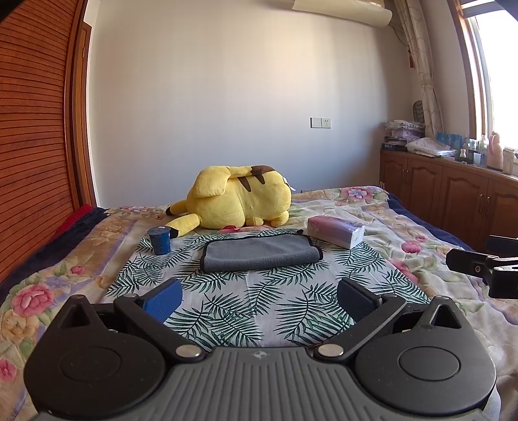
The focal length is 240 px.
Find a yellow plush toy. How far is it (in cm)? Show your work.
Pixel: (236, 196)
Opposite edges: (225, 166), (230, 225)
Size in pixels = √((230 − 225)² + (225 − 166)²) = 59 px
True size ≈ 21.6 cm
Depth = focal length × true size / size in pixels = 240 × 21.6 / 59 = 87.9 cm
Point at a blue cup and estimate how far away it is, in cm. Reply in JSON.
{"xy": [159, 234], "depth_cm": 61.4}
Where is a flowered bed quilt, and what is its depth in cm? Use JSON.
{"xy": [401, 257], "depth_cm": 61.4}
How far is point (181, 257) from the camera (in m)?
0.619
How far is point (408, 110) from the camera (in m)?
1.784
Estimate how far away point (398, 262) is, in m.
0.589
